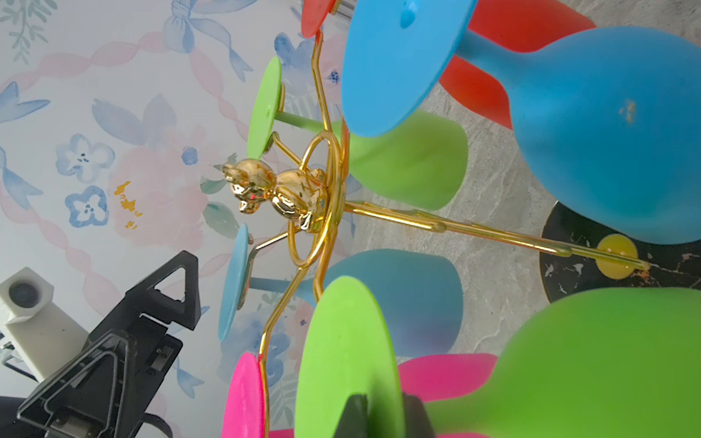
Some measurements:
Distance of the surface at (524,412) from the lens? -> 0.12 metres
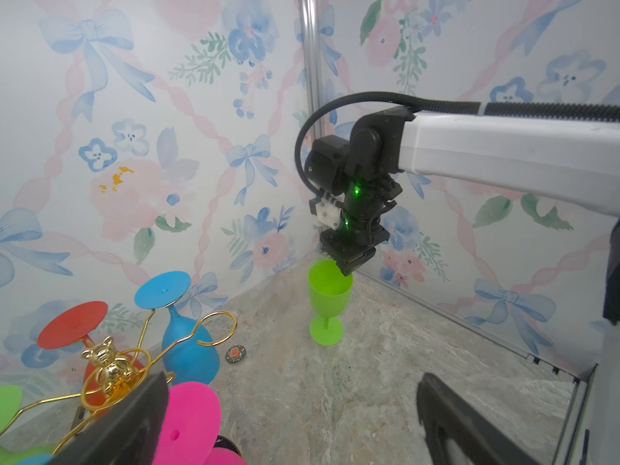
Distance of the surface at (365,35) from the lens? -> 0.65 metres
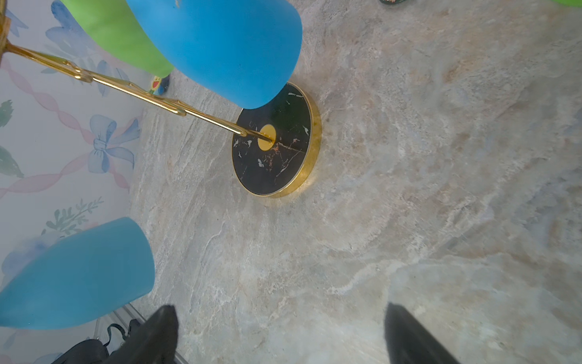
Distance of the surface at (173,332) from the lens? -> 0.09 metres
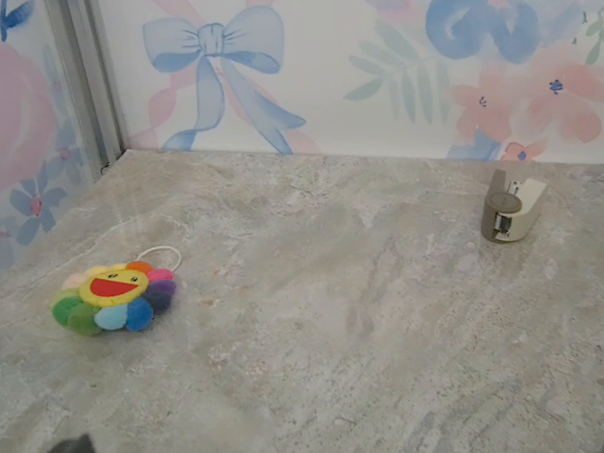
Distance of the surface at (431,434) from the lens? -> 0.26 metres
